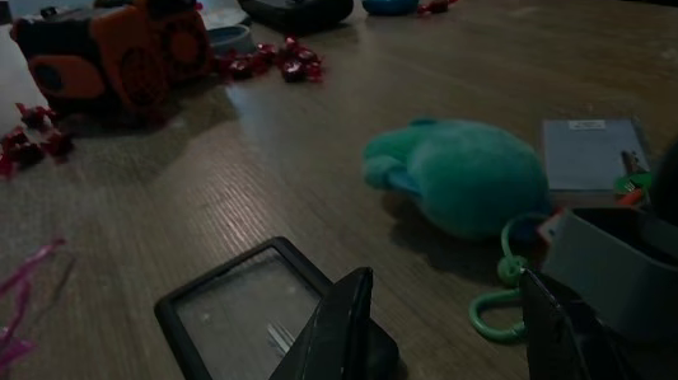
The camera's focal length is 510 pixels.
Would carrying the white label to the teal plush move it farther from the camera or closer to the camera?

closer

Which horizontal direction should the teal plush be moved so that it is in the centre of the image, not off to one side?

left

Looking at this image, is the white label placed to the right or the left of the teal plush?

right

